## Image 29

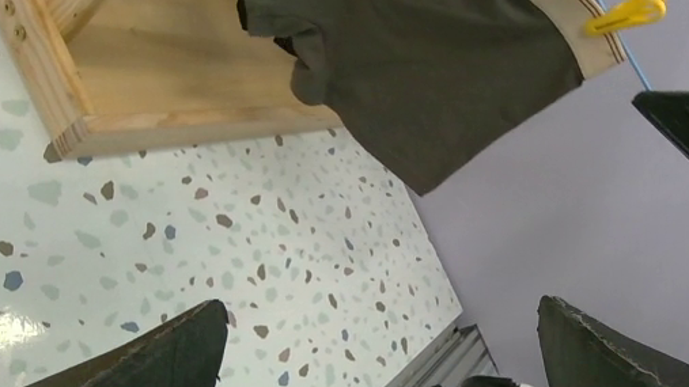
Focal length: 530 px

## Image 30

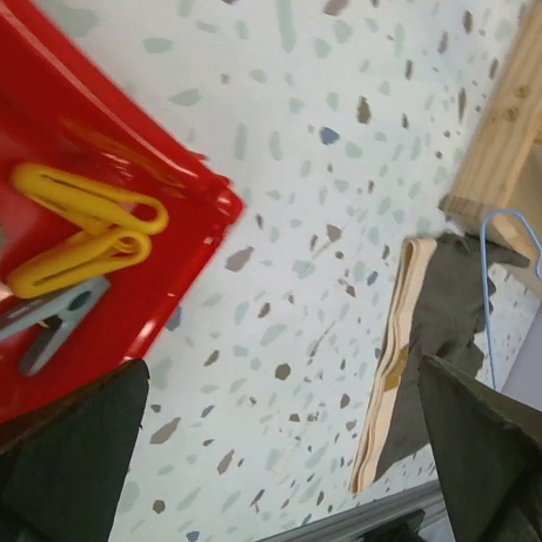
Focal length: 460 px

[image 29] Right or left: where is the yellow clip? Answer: Right
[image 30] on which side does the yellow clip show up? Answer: Left
